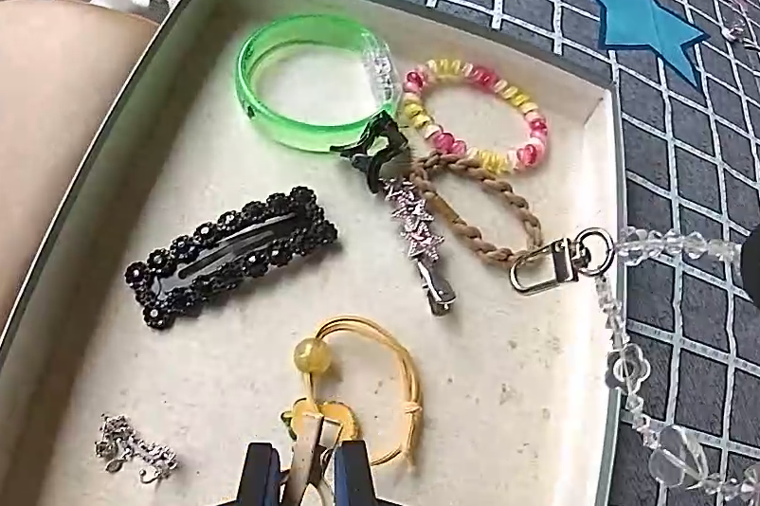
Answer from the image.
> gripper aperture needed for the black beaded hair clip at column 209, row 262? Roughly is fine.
3 cm
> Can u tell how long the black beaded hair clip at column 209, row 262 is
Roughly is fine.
8 cm
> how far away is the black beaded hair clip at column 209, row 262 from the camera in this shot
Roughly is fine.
22 cm
